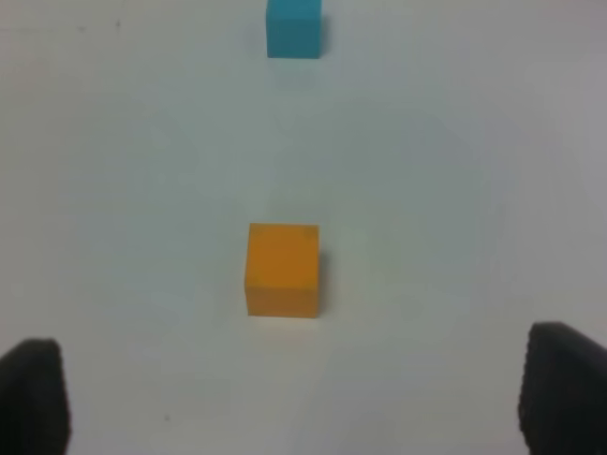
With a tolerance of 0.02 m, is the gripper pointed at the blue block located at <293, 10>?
no

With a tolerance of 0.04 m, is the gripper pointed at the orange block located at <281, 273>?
no

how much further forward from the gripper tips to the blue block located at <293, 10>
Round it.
about 40 cm

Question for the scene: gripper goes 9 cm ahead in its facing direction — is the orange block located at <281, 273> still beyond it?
yes

